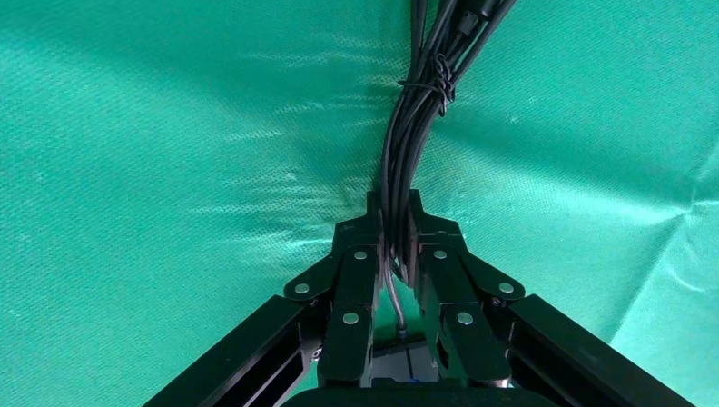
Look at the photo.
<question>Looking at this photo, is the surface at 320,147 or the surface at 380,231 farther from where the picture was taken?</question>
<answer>Between the surface at 320,147 and the surface at 380,231, the greater distance from the camera belongs to the surface at 320,147.</answer>
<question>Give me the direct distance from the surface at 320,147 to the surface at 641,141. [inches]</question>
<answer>The segment joining the surface at 320,147 and the surface at 641,141 has a length of 6.3 inches.</answer>
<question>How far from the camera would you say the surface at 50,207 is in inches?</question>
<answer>The surface at 50,207 lies at roughly 5.8 inches from the camera.</answer>
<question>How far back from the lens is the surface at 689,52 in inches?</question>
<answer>The camera depth at the surface at 689,52 is 7.1 inches.</answer>
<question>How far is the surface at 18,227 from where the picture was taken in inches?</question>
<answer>The surface at 18,227 has a depth from the camera of 5.8 inches.</answer>
